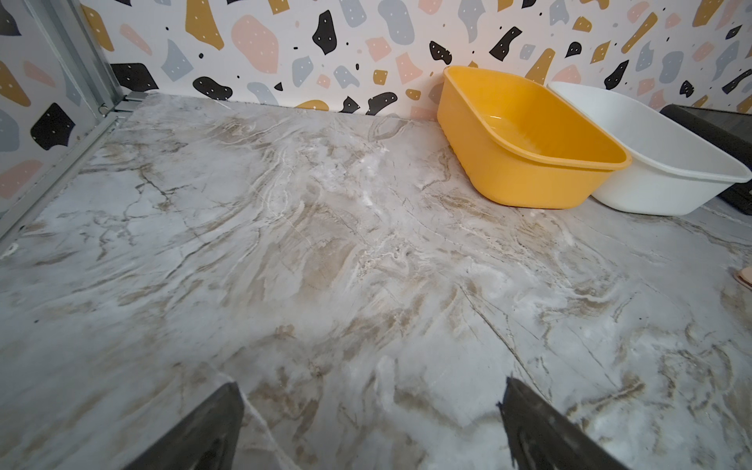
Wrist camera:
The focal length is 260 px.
1. Would moving the gripper 10 centimeters in its pointing direction leave it still before the white tub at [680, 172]?
Yes
2. Sideways, where's the yellow tray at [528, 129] compared to the fingertips? Reply in plain English.
23.6 centimeters right.
3. How much left-right adjustment before the fingers are lined up with the white tub? Reply in plain English.
Around 31.6 centimeters right.
4. What advance is still needed to bring the fingertips level with the yellow tray? Reply in plain English.
36.3 centimeters along the approach axis.
5. Find how much the yellow tray is above or below the end effector axis, per the wrist camera. Reply in plain English.
About 5.4 centimeters up.
6. Tell me whether the hand should shift up or down, as the wrist camera sees it, to point at the white tub. Reply in plain English.
Should be up.
